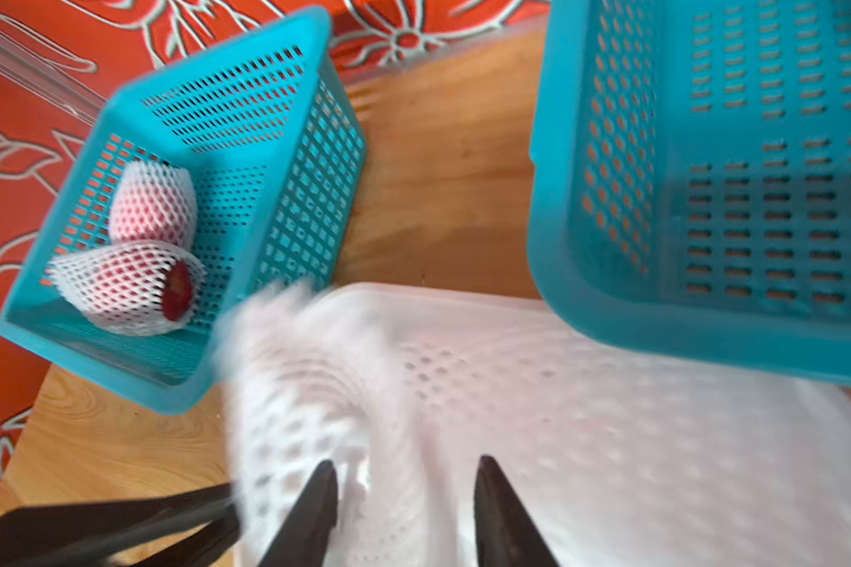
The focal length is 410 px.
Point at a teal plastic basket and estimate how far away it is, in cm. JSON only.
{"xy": [246, 116], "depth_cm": 41.1}
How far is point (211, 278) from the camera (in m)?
0.42
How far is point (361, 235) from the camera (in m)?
0.34
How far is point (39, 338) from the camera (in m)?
0.33
